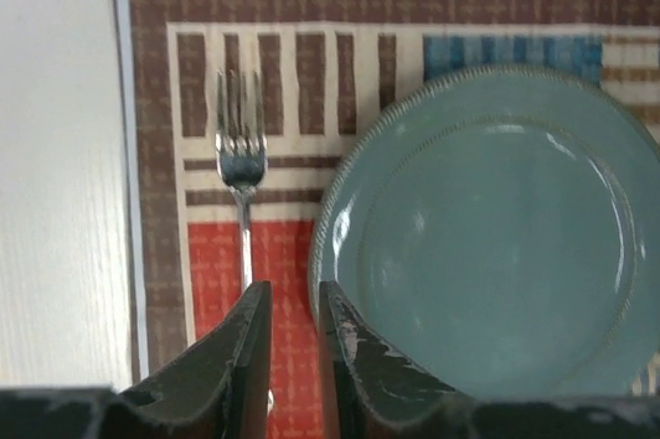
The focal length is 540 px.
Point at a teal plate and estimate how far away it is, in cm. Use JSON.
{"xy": [499, 241], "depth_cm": 31.3}
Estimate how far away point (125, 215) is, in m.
0.298
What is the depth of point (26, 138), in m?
0.287
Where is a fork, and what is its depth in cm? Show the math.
Location: (240, 98)
Endpoints: (222, 182), (261, 179)
Size in pixels = √((261 - 222)² + (182 - 179)²) = 39 px
Real size ≈ 2.2 cm
Distance from the camera = focal length × real size / size in pixels = 540 × 2.2 / 39 = 30.5 cm
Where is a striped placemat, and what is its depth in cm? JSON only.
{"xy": [349, 29], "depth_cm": 29.4}
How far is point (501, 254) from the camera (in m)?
0.314
